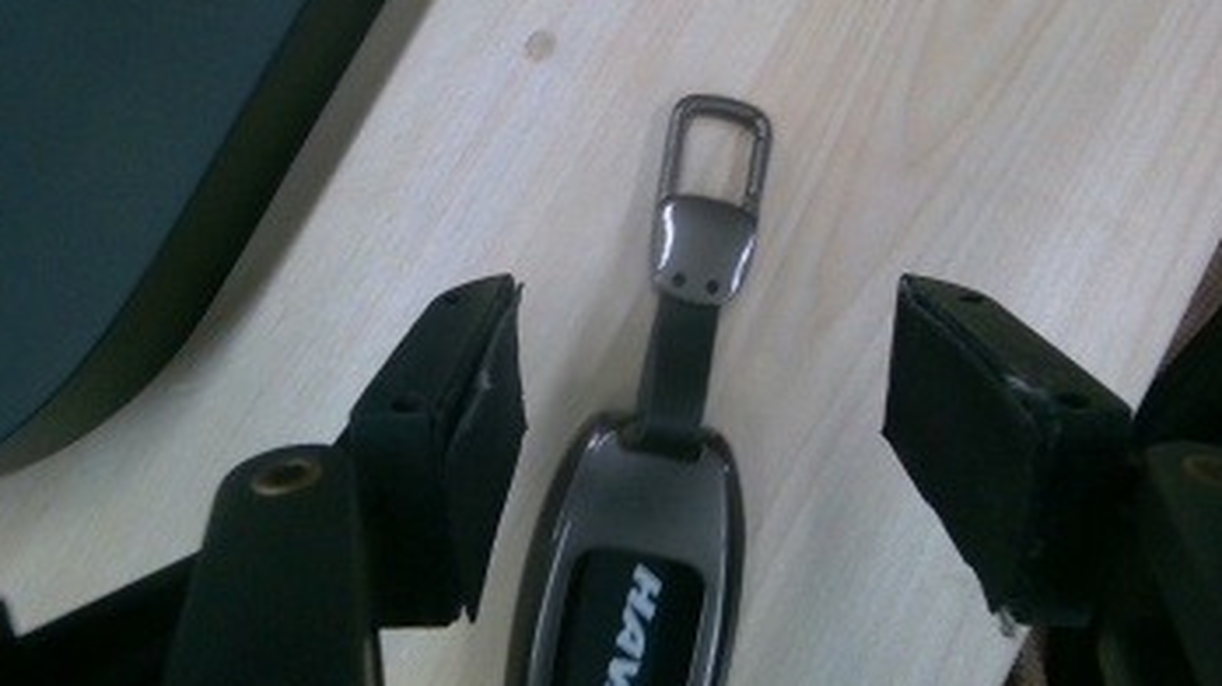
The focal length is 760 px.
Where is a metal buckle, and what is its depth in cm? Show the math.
Location: (702, 225)
Edges: (693, 302), (724, 98)
Size in pixels = √((724 - 693)² + (302 - 98)²) = 206 px
Physical size ≈ 4.3 cm
Distance = focal length · physical size / size in pixels = 760 · 4.3 / 206 = 15.9 cm
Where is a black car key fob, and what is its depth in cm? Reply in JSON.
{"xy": [625, 617], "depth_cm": 14.0}
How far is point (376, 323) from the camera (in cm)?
15.3
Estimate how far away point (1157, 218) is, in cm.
16.7
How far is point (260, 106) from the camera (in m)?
0.129
